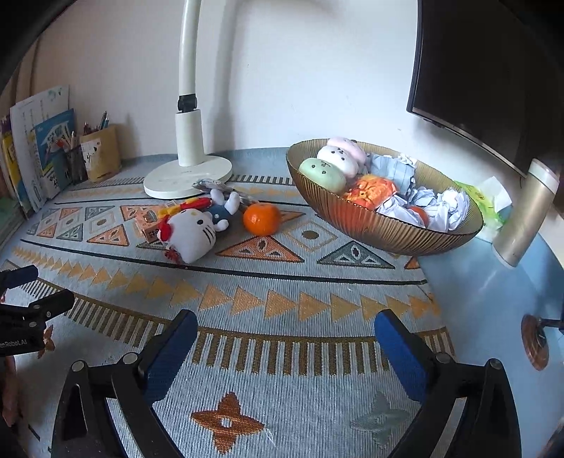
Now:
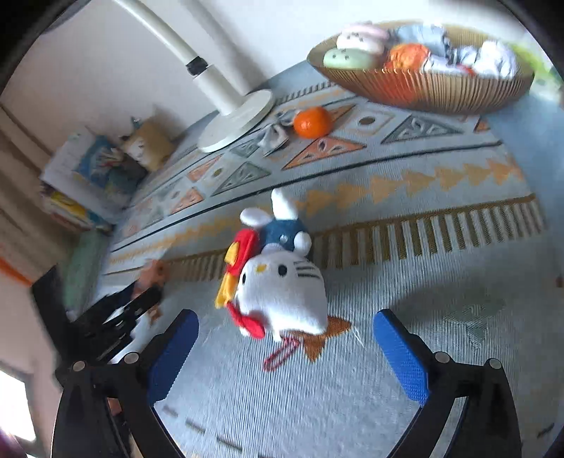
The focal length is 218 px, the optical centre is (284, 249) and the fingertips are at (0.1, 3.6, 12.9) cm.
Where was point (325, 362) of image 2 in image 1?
[236, 455]
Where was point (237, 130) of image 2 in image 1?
[185, 189]
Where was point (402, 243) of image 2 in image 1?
[319, 361]
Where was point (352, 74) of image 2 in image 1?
[319, 190]
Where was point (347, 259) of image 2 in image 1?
[265, 366]
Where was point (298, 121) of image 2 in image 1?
[250, 212]
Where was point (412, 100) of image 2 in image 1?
[360, 231]
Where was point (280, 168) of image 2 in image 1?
[215, 252]
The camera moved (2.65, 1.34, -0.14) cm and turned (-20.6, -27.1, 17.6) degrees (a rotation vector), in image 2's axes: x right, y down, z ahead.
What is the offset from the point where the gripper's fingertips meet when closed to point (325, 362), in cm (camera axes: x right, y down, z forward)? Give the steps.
Same point in image 1: (236, 455)
Lens distortion: too large to triangulate
Estimated depth ≈ 11.1 cm
Right of the camera ≈ 2.3 cm
Down from the camera ≈ 6.5 cm
From the fingertips = (right, down, depth) - fingertips = (2.3, 6.5, 11.1) - (0.1, 3.6, 12.9) = (2.2, 2.9, -1.8) cm
Between the fingers? no
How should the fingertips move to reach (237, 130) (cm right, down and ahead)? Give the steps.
Same point in image 1: (185, 189)
Lens distortion: too large to triangulate
Estimated depth ≈ 26.8 cm
Right of the camera ≈ -6.6 cm
Down from the camera ≈ -16.6 cm
From the fingertips = (right, down, depth) - fingertips = (-6.6, -16.6, 26.8) - (0.1, 3.6, 12.9) = (-6.7, -20.2, 13.9) cm
Between the fingers? no
